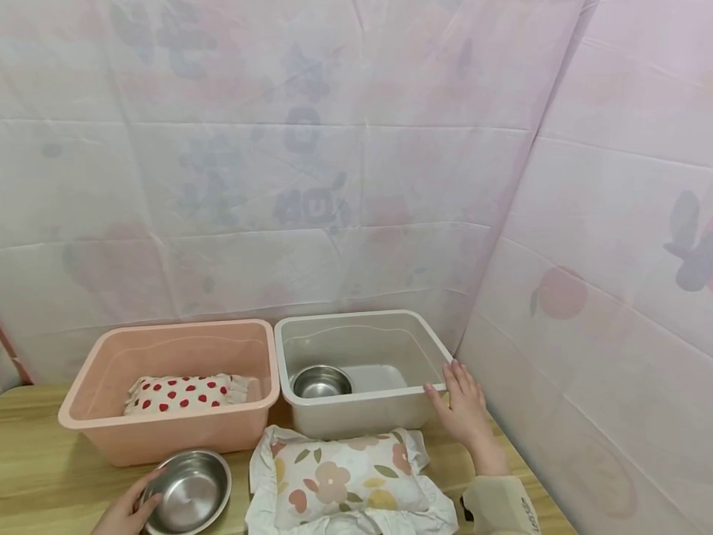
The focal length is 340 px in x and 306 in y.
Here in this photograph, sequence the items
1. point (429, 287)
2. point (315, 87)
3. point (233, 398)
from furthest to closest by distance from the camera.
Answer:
point (429, 287)
point (233, 398)
point (315, 87)

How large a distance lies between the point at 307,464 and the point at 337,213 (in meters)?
0.471

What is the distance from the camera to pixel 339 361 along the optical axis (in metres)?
0.946

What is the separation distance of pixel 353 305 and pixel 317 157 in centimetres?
36.9

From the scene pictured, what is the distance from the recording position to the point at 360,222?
66.4cm

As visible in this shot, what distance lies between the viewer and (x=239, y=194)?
55.7 cm

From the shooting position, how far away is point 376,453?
1.856ft

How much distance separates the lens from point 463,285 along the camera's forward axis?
0.803 m

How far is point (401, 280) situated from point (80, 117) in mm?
639

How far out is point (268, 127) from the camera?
0.511 meters

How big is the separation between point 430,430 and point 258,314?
42.4cm

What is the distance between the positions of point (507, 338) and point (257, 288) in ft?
1.703

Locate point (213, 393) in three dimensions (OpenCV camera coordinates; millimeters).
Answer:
(-277, 272, 641)

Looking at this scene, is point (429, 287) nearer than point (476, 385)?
No

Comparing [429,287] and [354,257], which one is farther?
[429,287]

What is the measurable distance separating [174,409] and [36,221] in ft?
1.369

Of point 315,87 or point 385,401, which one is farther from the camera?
point 385,401

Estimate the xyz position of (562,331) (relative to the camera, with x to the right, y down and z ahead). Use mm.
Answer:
(339, 118, 615)

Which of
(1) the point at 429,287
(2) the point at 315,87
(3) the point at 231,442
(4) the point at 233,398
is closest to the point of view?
(2) the point at 315,87

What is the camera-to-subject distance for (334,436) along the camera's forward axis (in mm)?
625

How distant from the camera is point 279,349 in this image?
625 mm

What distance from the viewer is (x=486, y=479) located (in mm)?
463

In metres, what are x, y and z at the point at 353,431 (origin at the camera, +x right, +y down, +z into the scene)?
(-0.006, 0.339, 0.645)
